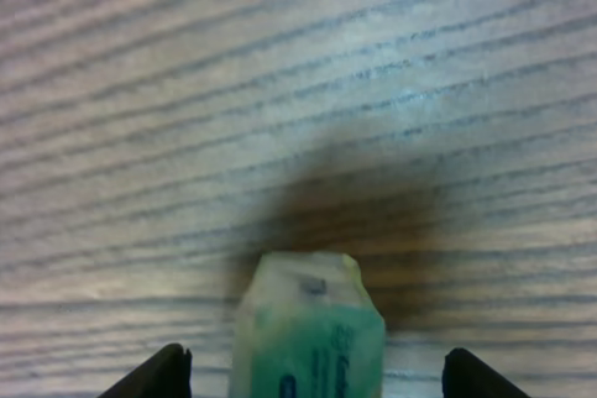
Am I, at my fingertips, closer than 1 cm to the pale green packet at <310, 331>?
No
